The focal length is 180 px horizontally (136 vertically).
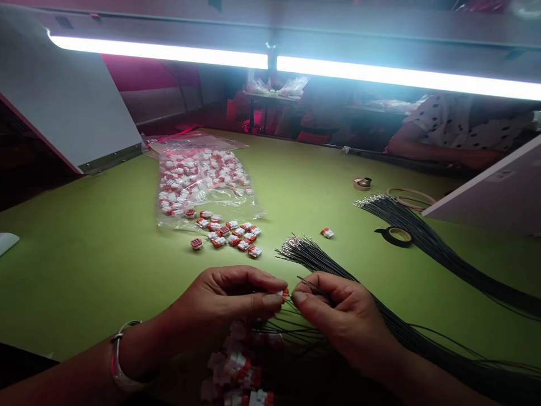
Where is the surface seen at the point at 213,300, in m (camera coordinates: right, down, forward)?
(-0.054, 0.121, 0.162)

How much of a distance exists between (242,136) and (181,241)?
29.28 inches

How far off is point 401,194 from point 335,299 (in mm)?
482

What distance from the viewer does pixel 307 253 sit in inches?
12.39

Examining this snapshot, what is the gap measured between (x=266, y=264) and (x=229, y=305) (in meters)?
0.144

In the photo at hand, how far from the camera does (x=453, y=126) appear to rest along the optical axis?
0.719m

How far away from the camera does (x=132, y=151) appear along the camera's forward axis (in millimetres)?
554

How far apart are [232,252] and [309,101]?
6.242 feet

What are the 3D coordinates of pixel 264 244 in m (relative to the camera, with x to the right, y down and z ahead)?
(-0.012, 0.104, 0.332)

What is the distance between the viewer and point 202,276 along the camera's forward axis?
18.4 cm

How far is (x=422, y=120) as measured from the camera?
711mm

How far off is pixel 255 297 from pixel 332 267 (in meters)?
0.172

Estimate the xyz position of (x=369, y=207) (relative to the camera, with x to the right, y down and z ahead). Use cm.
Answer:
(25.2, 1.4, 45.6)

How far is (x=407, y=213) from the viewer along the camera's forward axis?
0.446 meters

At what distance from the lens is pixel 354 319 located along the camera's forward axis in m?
0.158

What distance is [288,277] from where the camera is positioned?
0.280 metres

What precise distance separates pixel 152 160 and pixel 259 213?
42.5cm

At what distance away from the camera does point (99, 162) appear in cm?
47.2
